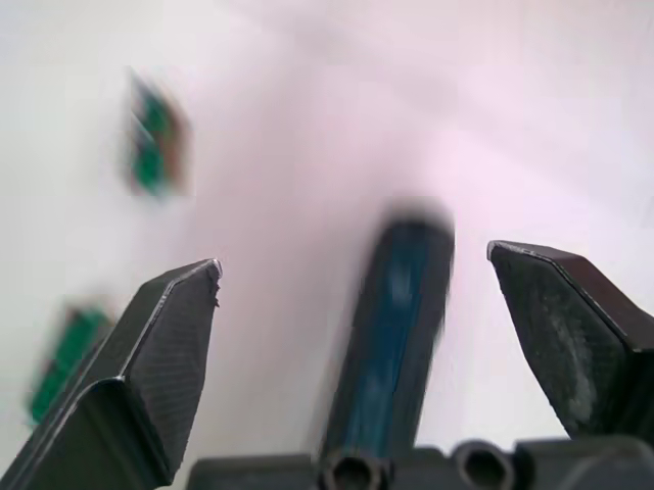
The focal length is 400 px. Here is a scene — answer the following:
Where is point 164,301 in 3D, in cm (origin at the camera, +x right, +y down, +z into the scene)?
(-3.0, 1.1, 7.2)

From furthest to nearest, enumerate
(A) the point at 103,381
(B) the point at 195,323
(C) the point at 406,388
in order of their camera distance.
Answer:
(C) the point at 406,388 > (B) the point at 195,323 > (A) the point at 103,381

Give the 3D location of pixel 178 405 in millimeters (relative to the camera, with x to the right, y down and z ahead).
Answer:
(-28, 30, 73)

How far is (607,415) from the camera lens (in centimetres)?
6.4

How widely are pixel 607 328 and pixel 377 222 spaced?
143mm

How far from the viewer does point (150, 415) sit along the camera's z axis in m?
0.06

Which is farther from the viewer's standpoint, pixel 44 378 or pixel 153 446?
pixel 44 378

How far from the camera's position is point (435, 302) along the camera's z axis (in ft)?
0.61

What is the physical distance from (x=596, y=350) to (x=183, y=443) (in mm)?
74

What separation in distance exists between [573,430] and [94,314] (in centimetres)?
18.6

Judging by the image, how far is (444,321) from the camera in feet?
0.60

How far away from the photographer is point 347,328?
7.39 inches

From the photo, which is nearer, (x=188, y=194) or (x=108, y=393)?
(x=108, y=393)

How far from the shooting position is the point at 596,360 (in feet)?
0.21

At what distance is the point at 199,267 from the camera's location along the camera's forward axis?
3.62 inches

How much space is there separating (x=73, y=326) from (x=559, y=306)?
0.628 feet

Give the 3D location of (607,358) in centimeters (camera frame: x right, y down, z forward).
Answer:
(4.4, 1.9, 6.3)

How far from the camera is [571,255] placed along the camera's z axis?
79 millimetres

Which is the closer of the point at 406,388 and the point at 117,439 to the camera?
the point at 117,439

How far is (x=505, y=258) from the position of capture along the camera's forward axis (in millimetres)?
97

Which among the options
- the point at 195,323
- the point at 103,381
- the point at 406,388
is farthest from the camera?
the point at 406,388

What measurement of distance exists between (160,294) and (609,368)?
77 mm
